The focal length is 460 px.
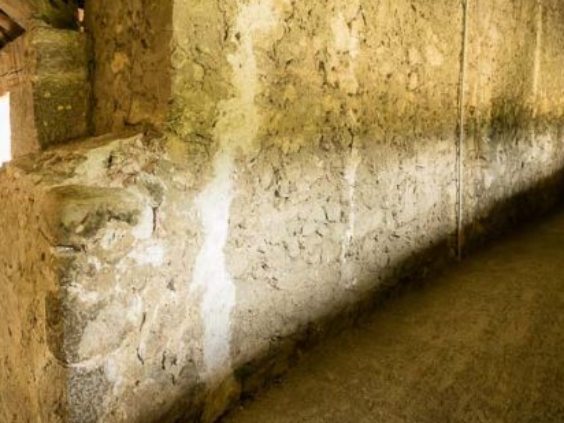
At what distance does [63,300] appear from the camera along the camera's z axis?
5.19 ft

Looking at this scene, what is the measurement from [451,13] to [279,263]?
2.68 metres

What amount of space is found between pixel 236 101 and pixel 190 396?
54.4 inches

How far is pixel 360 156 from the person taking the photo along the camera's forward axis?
3.03 metres

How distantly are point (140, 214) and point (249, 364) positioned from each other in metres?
1.09

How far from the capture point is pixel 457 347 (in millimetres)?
2920

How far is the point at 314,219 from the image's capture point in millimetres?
2715

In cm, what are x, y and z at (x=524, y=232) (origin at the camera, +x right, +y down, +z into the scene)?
(257, 19, 534)

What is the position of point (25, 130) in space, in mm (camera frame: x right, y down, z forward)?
(-1593, -499, 2605)

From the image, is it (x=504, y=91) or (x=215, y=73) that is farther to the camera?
(x=504, y=91)

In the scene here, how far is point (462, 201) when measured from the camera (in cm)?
430

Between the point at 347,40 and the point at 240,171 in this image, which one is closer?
the point at 240,171

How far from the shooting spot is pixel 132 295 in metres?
1.80

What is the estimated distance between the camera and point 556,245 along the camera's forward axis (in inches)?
190

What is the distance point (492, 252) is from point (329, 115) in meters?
2.67

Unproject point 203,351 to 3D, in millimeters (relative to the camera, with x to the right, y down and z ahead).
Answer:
(-382, 643, 2166)

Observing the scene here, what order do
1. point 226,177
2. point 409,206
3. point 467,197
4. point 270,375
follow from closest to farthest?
point 226,177 → point 270,375 → point 409,206 → point 467,197

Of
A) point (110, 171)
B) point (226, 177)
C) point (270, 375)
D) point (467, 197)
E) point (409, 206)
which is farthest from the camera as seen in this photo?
point (467, 197)

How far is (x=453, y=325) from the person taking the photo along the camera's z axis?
3.18 m

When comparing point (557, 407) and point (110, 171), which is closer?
point (110, 171)

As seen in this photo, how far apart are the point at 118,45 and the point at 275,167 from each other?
1.02 m

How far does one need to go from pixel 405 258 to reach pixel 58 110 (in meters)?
2.66

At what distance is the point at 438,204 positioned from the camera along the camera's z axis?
3.98 metres
